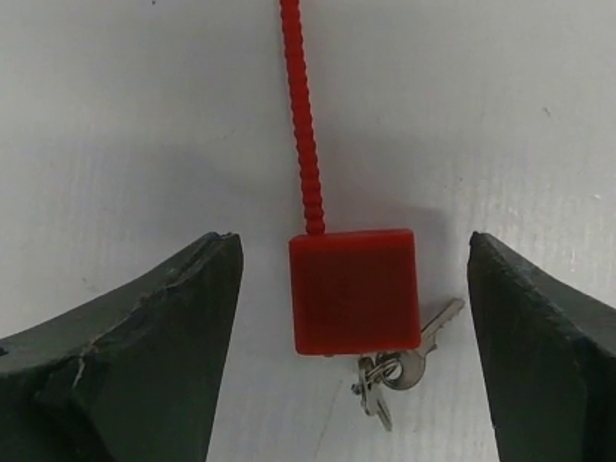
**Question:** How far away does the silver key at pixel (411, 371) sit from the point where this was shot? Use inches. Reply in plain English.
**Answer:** In this image, the depth of the silver key at pixel (411, 371) is roughly 6.5 inches.

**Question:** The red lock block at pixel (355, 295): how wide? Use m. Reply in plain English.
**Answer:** A gripper closing on the red lock block at pixel (355, 295) needs an opening of about 0.032 metres.

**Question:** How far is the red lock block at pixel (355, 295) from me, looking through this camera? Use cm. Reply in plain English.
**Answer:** Measured from the camera, the red lock block at pixel (355, 295) is 15.1 centimetres away.

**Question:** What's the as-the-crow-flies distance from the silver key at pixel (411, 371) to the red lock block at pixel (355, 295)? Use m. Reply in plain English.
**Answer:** Measured in 3D, the distance from the silver key at pixel (411, 371) to the red lock block at pixel (355, 295) is 0.033 metres.

